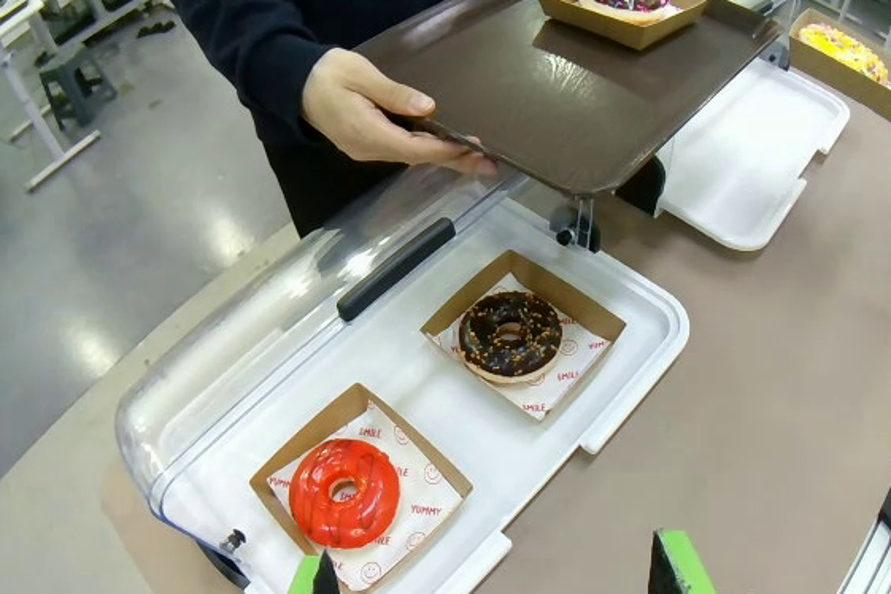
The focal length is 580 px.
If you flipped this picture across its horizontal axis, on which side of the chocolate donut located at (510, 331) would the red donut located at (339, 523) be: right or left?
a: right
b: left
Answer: b
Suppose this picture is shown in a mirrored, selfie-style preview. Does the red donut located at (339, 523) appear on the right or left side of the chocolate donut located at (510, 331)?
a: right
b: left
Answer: a
